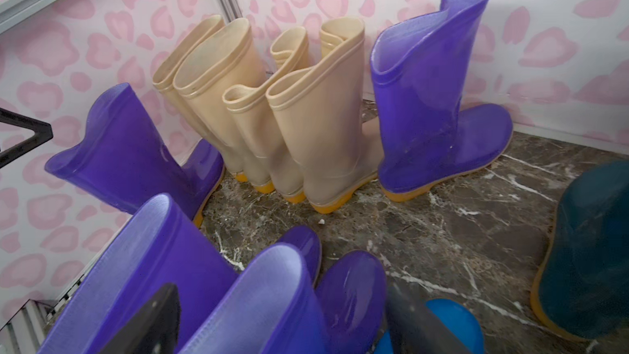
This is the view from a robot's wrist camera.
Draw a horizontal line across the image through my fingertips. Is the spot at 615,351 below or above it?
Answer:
The spot at 615,351 appears below the fingertips in the image.
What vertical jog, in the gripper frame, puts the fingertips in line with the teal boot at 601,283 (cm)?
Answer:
Go 12.9 centimetres down.
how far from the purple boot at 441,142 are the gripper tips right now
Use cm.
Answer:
Looks like 36.5 centimetres.
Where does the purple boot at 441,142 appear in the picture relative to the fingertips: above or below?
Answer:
In the picture, the purple boot at 441,142 is above the fingertips.
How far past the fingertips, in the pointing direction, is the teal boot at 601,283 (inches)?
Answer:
Something like 4.2 inches.
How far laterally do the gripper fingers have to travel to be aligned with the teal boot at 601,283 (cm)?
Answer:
Maybe 28.9 centimetres right.
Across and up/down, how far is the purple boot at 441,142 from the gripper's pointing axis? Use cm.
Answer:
Go 22.2 centimetres right and 8.3 centimetres down.
